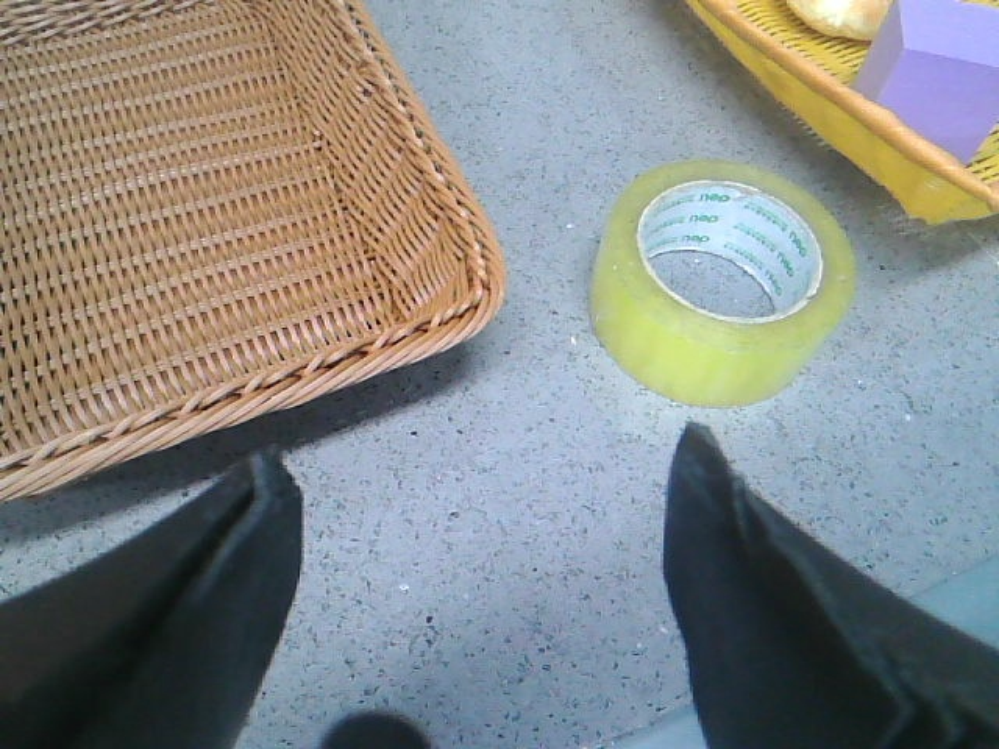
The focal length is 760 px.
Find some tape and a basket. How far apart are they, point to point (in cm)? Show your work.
Tape: at (740, 214), depth ≈ 37.3 cm
Basket: at (247, 230), depth ≈ 37.0 cm
Offset in the image plane ≈ 23.9 cm
Depth offset = 37.3 - 37.0 = 0.3 cm
Total distance = √(offset in the image plane² + depth offset²) = √(23.9² + 0.3²) = 23.9 cm
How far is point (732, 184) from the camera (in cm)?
36.3
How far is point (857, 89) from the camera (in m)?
0.429
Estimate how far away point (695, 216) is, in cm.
38.0
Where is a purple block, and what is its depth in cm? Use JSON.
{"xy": [931, 66], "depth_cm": 37.7}
